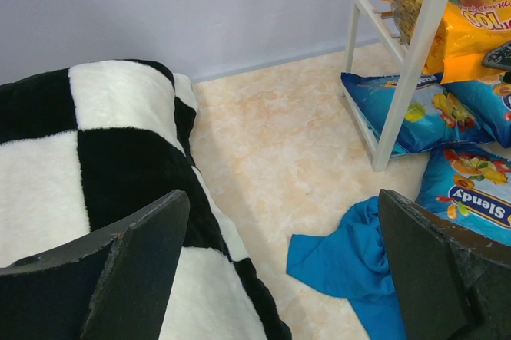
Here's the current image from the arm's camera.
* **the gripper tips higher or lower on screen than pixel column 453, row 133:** lower
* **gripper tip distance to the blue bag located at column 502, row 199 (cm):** 40
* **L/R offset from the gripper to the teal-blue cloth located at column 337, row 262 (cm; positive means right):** +7
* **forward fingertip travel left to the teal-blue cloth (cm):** 8
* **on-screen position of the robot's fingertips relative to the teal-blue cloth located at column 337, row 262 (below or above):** above
